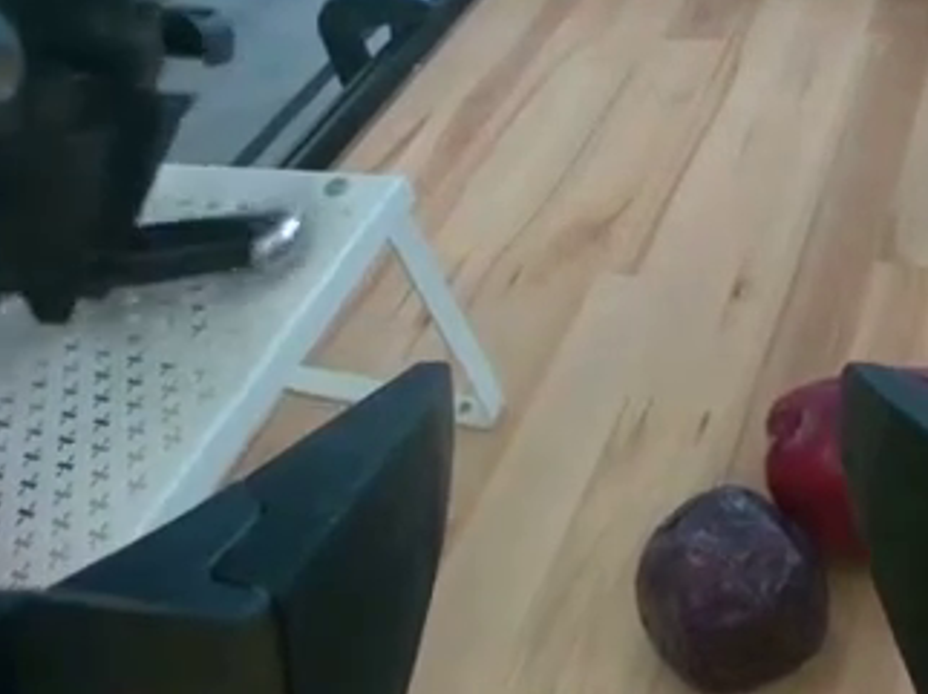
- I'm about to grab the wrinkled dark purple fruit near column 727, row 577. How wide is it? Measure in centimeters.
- 5.9 centimeters
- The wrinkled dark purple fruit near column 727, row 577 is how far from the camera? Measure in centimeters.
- 29.2 centimeters
